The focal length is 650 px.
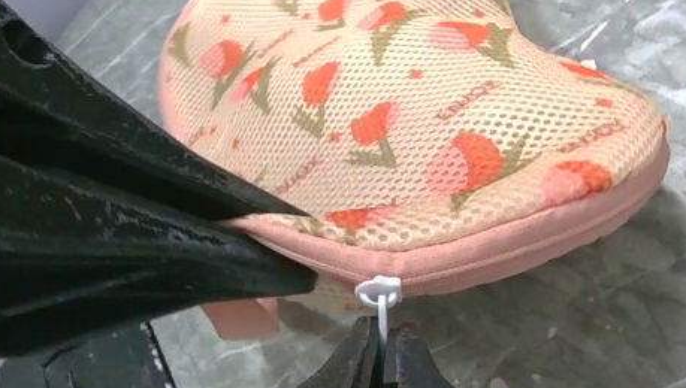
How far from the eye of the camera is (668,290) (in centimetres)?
21.2

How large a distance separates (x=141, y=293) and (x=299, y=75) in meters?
0.114

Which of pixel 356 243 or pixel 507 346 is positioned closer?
pixel 356 243

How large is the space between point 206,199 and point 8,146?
3.9 cm

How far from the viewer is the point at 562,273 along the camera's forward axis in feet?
0.786

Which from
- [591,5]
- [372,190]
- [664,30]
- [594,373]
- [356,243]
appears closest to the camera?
[356,243]

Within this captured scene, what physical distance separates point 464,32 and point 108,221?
153 millimetres

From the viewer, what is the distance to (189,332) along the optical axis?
1.184ft

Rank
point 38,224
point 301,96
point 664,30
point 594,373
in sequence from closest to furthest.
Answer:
point 38,224, point 594,373, point 301,96, point 664,30

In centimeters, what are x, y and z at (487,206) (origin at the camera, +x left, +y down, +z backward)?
(-3.3, 0.3, -14.6)

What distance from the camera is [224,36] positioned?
0.290 meters

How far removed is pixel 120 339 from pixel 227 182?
281 mm

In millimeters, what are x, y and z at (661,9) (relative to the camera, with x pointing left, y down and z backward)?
(-133, -77, -265)

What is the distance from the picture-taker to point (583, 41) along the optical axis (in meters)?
0.282

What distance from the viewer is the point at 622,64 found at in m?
0.265

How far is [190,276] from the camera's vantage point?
15.5 centimetres

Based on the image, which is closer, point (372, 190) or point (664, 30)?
point (372, 190)

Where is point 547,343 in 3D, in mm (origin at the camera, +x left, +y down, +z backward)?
(-76, 56, -231)

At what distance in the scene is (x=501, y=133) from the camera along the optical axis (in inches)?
7.15

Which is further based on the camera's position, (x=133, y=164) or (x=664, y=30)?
(x=664, y=30)

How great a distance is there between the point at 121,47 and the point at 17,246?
49.8 cm

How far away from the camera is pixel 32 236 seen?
117 millimetres
